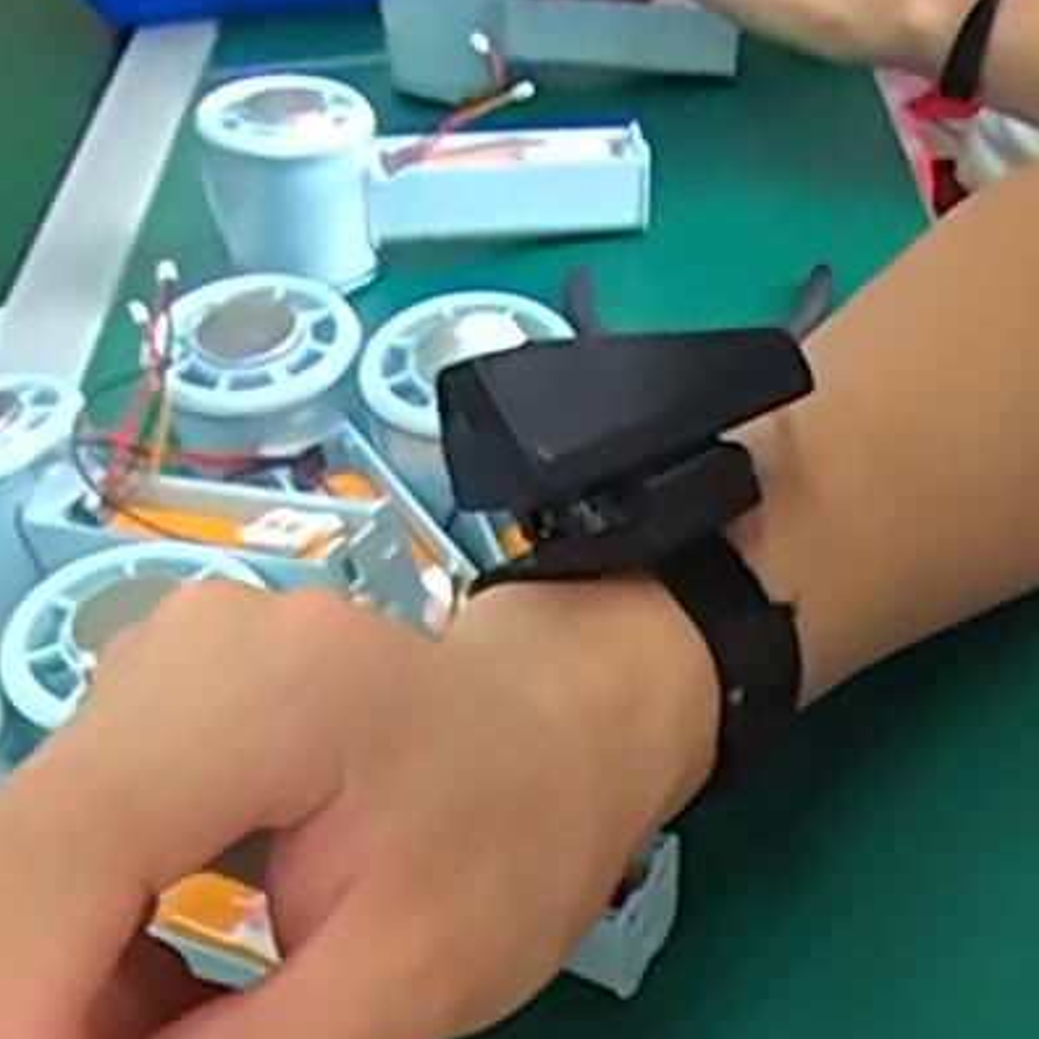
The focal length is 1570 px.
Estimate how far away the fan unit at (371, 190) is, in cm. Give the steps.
Edge pixels: (196, 148), (650, 218)
True size ~ 16.5 cm
Size in pixels = sqrt((650 - 196)**2 + (218 - 148)**2) = 459 px
Distance = focal length * true size / size in pixels = 1570 * 16.5 / 459 = 56.4 cm
